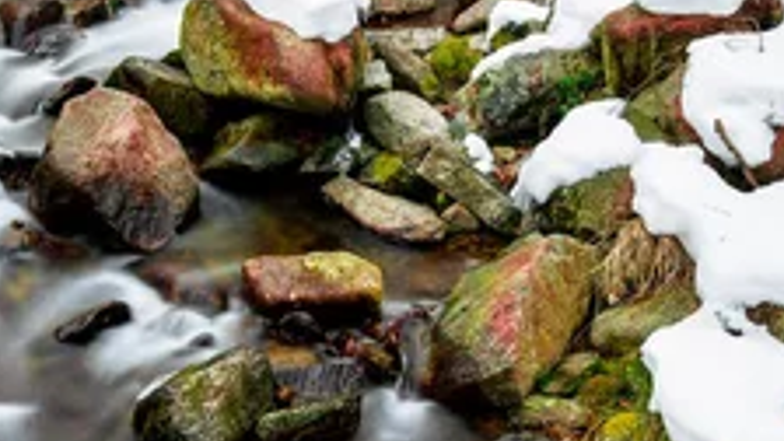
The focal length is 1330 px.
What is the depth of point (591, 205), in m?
5.12
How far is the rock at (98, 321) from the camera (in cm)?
508.6
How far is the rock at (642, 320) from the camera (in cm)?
459.4
